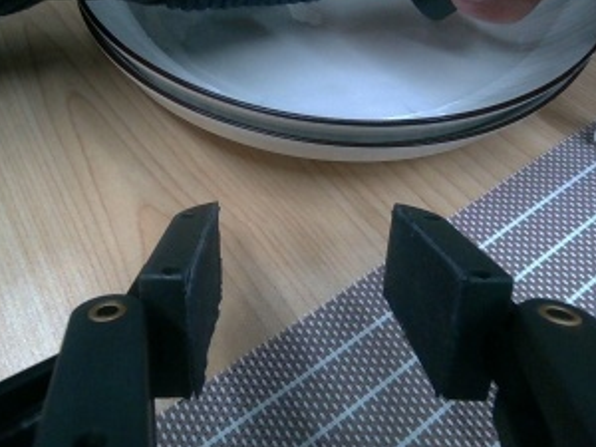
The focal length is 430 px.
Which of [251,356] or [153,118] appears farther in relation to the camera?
[153,118]

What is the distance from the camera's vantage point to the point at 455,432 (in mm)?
107

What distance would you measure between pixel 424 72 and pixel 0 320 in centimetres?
15.5

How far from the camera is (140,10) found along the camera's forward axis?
5.88 inches

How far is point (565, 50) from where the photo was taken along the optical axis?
0.133 meters

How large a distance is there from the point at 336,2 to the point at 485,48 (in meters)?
0.060

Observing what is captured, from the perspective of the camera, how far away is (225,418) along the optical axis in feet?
0.339

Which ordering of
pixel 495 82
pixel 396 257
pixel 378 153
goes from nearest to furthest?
pixel 396 257 → pixel 378 153 → pixel 495 82

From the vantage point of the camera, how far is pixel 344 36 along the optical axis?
16.6cm

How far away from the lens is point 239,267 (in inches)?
4.87

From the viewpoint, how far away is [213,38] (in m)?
0.159

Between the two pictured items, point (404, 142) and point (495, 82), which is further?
point (495, 82)

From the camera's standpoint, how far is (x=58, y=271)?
0.387 feet

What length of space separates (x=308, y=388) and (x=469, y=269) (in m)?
0.056

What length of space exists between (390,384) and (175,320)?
0.066m

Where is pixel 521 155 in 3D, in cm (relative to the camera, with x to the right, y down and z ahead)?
(7.6, -2.3, 15.4)

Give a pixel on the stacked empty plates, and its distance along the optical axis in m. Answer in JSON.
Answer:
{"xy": [338, 92], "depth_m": 0.152}

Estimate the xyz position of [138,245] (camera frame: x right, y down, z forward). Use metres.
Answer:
(-0.047, 0.006, 0.124)
